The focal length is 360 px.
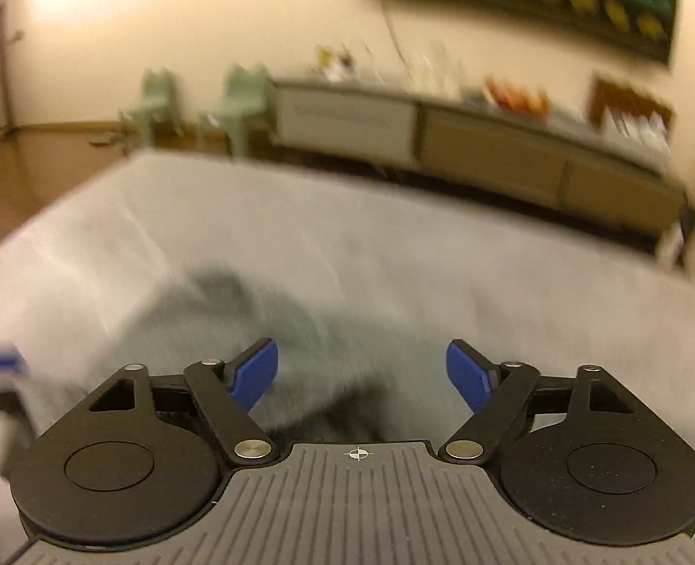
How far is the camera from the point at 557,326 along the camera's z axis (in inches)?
10.13

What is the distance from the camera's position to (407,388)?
188 millimetres

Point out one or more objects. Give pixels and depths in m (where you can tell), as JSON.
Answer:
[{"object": "blurred grey garment", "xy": [269, 325], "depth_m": 0.248}, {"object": "wooden floor", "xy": [23, 163]}, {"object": "long low sideboard", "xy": [475, 148], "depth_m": 1.203}]

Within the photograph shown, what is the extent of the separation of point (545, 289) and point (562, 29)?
157.8 centimetres

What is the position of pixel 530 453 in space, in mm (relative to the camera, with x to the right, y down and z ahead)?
(33, 31, 54)

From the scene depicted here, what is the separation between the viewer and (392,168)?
59.12 inches

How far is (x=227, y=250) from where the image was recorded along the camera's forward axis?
0.315 metres

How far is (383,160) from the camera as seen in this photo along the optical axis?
4.675ft

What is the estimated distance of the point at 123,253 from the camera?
0.303 m

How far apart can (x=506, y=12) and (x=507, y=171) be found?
0.804 meters

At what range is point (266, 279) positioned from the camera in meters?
0.287

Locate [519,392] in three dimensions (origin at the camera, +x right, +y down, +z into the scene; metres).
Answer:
(0.040, 0.026, 0.075)

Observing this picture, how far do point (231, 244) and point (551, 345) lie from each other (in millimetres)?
288

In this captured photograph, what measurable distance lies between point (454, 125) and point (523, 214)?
1.542 ft

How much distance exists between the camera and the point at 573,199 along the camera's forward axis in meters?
1.134

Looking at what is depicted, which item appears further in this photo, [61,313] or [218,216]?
[218,216]

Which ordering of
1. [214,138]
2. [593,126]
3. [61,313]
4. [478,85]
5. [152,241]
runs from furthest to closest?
[214,138] → [478,85] → [593,126] → [152,241] → [61,313]

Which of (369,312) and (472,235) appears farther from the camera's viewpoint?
(472,235)
